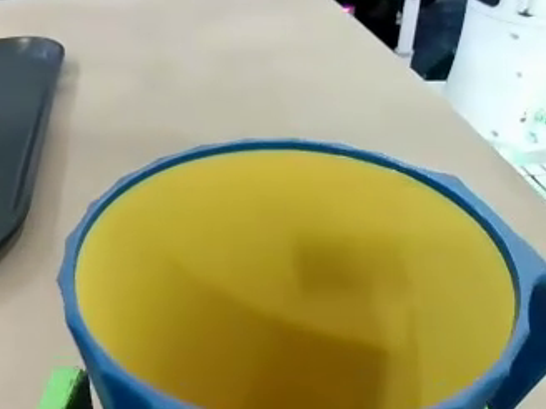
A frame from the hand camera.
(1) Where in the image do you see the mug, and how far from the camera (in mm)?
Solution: (293,349), 145 mm
